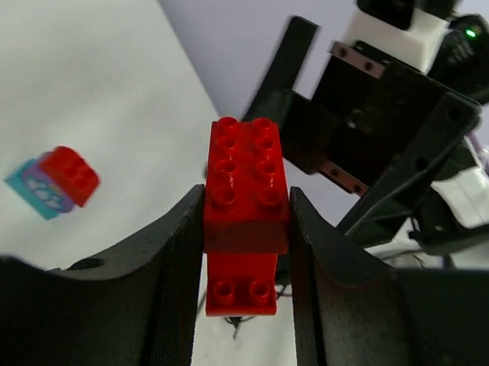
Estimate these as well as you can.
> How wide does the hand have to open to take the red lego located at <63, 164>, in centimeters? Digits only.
3.5
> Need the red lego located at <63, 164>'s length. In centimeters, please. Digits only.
5.9
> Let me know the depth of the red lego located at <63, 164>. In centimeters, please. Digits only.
38.3
